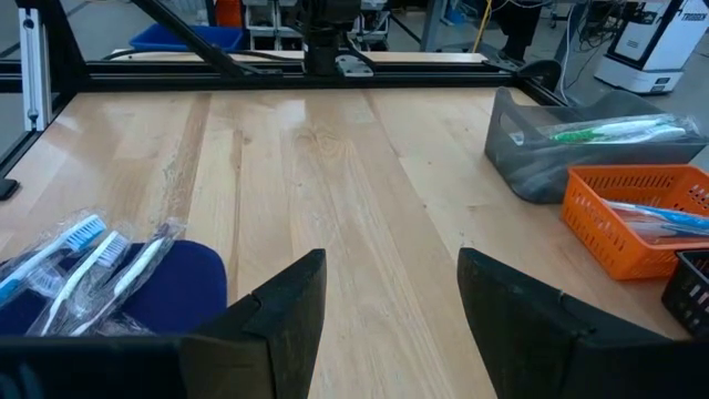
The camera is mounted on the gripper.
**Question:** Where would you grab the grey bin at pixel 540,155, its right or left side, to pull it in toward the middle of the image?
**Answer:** left

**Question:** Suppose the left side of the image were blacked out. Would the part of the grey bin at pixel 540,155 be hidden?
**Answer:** no

